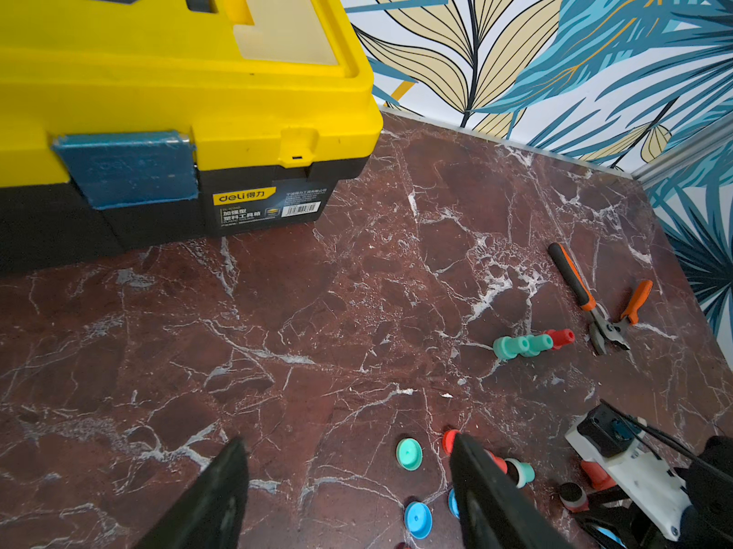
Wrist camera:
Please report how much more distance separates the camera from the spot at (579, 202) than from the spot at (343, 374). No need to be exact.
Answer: Approximately 30 centimeters
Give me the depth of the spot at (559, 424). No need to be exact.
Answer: Approximately 41 centimeters
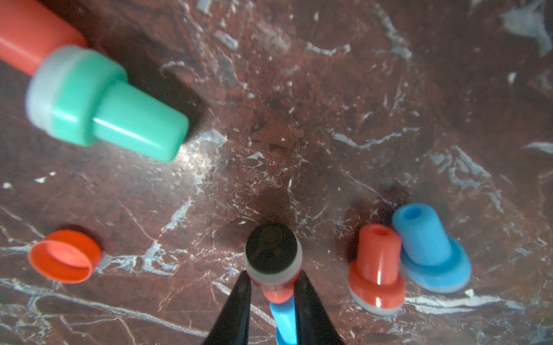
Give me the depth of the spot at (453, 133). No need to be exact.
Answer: Approximately 8 centimeters
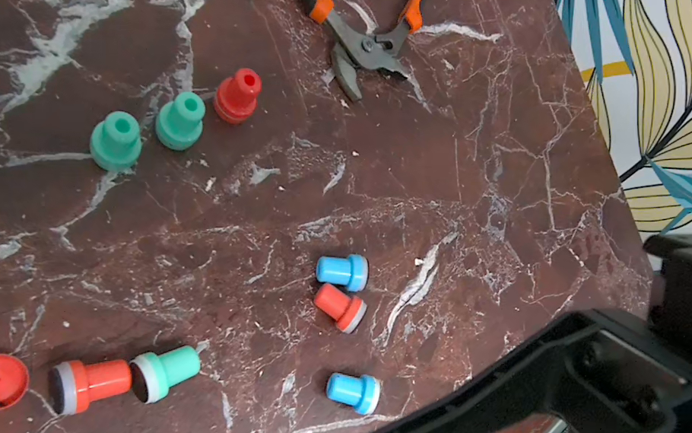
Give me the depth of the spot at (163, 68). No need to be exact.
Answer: Approximately 37 centimeters
